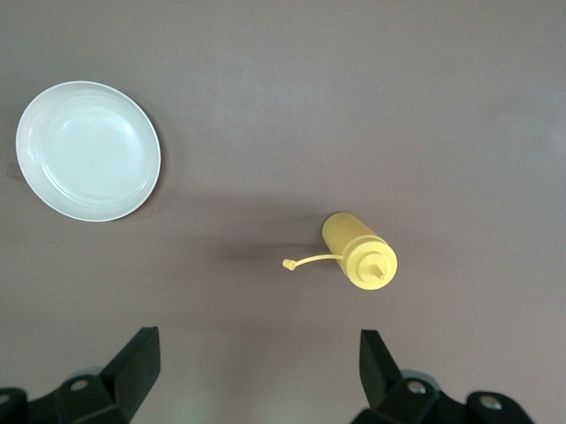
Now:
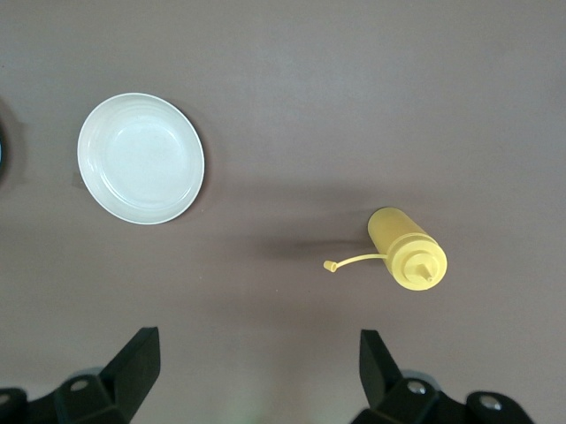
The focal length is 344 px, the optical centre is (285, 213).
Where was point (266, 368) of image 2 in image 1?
[216, 373]
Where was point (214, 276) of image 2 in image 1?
[165, 278]
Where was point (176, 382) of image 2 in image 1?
hidden
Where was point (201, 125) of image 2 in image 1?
[158, 121]
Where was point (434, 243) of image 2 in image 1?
[386, 244]
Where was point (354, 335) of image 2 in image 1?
[305, 337]
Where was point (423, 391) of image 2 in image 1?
on the gripper
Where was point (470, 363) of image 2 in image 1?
[411, 361]
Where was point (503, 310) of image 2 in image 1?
[441, 310]
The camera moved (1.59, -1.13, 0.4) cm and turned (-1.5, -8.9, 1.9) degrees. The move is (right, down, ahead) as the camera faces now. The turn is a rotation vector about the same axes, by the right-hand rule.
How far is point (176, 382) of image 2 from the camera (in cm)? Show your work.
Match in image 1: hidden, so can't triangulate
Depth by eye ≈ 63.8 cm
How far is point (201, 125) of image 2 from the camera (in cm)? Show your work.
Match in image 1: (158, 121)
Lens distortion: small
Corrected for the turn = (158, 121) rotated by (1.5, 8.9, -1.9) degrees = (212, 119)
Disparity in x = 212 - 201 = 11 px
Pixels from centre = 212 - 285 = -73 px
Depth = (focal length * move right - pixels from centre * move ahead) / disparity = (344 * 1.59 - (-73) * 0.4) / 11 = (546.96 - (-29.2)) / 11 = 576.16 / 11 = 52.4 cm
